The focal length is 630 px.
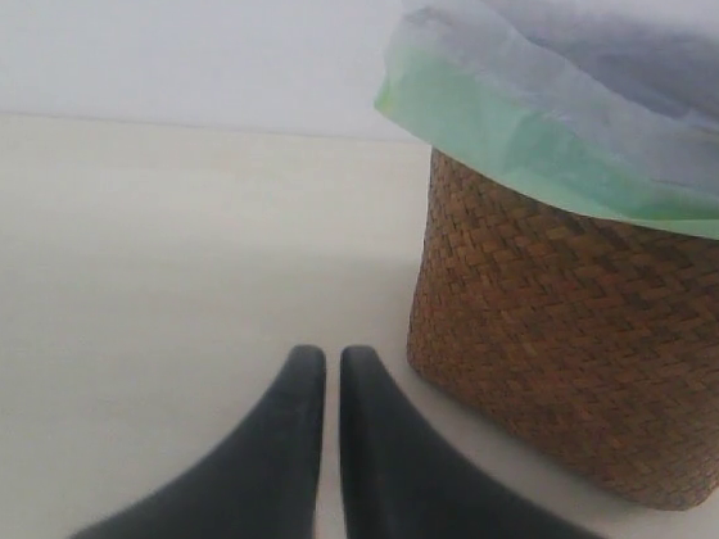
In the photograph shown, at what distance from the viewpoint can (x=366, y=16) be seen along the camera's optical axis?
1.952ft

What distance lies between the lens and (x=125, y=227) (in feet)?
1.612

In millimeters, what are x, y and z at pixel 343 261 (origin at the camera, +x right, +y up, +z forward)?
(-12, 6, 479)

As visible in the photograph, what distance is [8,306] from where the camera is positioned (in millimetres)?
407

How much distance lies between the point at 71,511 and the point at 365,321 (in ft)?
0.664

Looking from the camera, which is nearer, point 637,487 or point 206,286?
point 637,487

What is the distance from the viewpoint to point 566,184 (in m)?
0.224

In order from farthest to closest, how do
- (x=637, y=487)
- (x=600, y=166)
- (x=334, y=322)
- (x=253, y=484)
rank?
1. (x=334, y=322)
2. (x=637, y=487)
3. (x=600, y=166)
4. (x=253, y=484)

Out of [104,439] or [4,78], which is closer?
[104,439]

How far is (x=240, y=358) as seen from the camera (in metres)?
0.385

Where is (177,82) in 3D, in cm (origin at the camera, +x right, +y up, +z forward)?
(-18.4, 18.9, 63.0)

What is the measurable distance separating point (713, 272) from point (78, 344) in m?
0.337

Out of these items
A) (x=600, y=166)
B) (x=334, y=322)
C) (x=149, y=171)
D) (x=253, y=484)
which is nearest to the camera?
(x=253, y=484)

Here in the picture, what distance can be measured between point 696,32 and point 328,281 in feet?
1.011

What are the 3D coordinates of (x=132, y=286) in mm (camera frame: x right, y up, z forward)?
(-156, -12, 433)

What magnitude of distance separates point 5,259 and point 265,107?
300 mm

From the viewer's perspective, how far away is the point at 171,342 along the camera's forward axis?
393 mm

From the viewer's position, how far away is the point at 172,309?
0.417 metres

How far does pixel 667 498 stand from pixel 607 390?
0.076 metres

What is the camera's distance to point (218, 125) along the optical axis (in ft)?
2.157

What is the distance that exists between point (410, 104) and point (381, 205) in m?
0.293

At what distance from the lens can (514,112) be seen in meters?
0.228

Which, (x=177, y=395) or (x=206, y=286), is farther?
(x=206, y=286)
